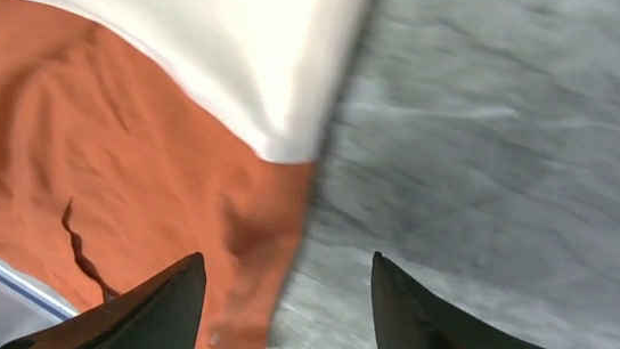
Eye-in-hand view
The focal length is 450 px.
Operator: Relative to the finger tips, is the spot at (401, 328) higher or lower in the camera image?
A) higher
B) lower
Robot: B
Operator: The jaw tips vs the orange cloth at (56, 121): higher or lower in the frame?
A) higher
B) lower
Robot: B
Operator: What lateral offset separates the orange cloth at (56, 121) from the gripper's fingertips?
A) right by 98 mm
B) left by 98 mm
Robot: B
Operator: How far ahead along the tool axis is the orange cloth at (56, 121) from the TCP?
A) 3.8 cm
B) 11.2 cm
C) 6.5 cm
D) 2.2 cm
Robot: C
